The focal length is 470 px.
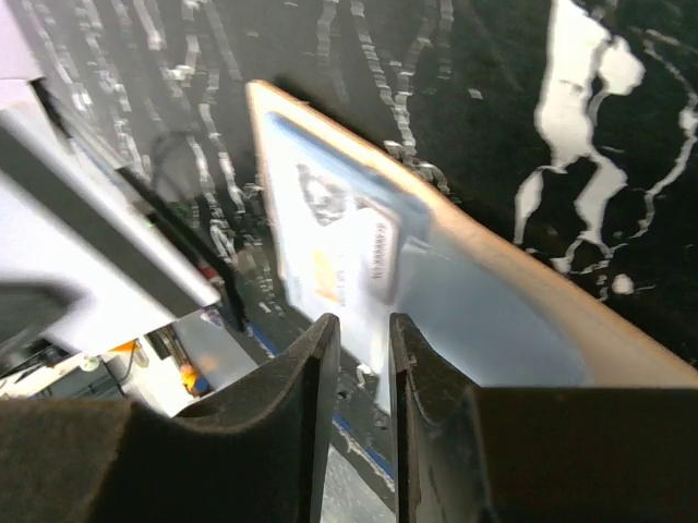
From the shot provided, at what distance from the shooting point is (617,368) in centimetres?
9.6

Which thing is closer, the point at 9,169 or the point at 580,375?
the point at 580,375

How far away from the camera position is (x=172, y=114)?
263 millimetres

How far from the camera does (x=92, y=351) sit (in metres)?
0.176

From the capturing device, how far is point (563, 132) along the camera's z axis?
0.089m

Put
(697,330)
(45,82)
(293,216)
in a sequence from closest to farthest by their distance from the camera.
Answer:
(697,330) < (293,216) < (45,82)

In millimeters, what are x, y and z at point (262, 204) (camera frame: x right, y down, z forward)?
(-40, -27, 227)

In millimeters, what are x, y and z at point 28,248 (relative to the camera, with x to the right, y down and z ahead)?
(-90, -4, 140)

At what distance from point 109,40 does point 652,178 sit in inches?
12.00

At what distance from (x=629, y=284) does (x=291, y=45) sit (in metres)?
0.115

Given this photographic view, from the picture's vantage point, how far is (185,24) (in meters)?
0.194

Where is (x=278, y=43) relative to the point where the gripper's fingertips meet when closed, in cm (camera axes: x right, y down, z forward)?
(-2.6, -8.7, 0.1)

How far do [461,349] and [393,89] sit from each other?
0.244 ft

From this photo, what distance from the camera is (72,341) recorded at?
170 mm

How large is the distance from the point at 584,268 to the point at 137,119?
30.8 centimetres

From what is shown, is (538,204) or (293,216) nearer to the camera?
(538,204)

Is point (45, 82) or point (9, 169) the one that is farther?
point (45, 82)

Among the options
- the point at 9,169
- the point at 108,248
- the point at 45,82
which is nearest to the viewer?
the point at 9,169

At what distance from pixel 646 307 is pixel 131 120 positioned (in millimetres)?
338

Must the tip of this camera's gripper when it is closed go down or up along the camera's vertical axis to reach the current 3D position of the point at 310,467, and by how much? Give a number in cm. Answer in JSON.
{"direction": "down", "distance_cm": 2.9}

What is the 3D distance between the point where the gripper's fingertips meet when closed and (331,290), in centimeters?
3.5

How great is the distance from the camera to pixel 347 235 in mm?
152

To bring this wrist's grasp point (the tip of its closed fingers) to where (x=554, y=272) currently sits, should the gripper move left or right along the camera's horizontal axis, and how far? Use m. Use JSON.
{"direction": "right", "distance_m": 0.044}

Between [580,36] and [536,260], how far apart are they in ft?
0.162

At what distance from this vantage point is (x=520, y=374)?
118 millimetres

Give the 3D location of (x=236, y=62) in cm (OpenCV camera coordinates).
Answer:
(-4.1, -7.3, 17.8)

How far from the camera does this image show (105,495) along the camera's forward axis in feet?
0.118
